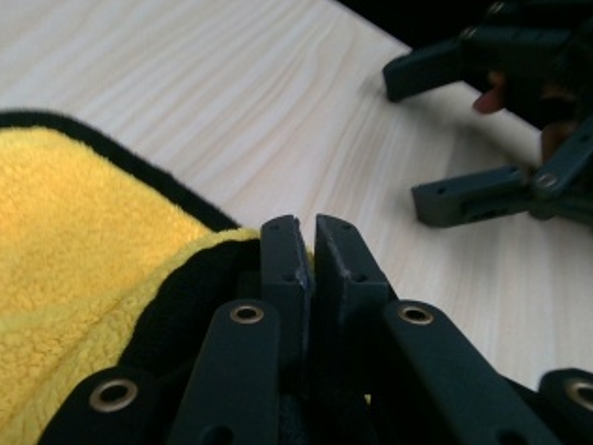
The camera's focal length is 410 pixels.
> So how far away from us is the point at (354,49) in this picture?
Approximately 267 mm
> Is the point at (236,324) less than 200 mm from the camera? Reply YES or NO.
YES
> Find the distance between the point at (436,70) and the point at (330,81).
Approximately 58 mm
